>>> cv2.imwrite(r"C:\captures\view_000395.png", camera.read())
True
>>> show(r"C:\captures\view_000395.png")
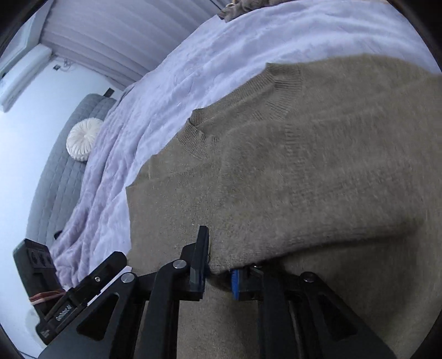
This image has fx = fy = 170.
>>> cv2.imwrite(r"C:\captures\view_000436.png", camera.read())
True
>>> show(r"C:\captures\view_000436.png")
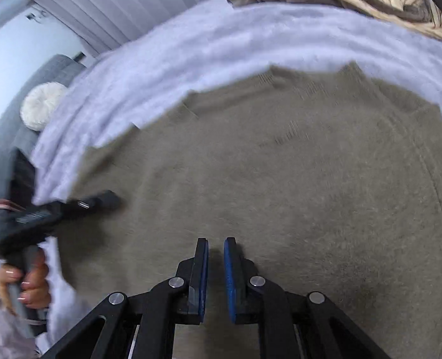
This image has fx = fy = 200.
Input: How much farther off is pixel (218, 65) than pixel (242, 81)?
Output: Depth-wise, pixel (218, 65) exceeds pixel (242, 81) by 3.0 inches.
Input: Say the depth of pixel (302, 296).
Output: Pixel (302, 296) sits 2.6 inches from the camera.
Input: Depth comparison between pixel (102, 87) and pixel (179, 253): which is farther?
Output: Measured from the camera, the farther of pixel (102, 87) and pixel (179, 253) is pixel (102, 87).
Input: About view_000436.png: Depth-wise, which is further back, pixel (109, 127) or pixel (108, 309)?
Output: Of pixel (109, 127) and pixel (108, 309), the camera is farther from pixel (109, 127).
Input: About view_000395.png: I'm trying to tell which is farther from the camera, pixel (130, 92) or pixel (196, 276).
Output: Between pixel (196, 276) and pixel (130, 92), the one that lies farther from the camera is pixel (130, 92).
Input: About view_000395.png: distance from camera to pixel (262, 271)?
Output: From the lens, pixel (262, 271) is about 2.9 inches away.
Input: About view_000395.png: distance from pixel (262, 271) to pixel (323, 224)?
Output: A string stretched from pixel (262, 271) to pixel (323, 224) would measure 1.4 inches.
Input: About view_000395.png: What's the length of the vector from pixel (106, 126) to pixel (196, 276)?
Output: distance from pixel (106, 126) to pixel (196, 276) is roughly 49.3 inches
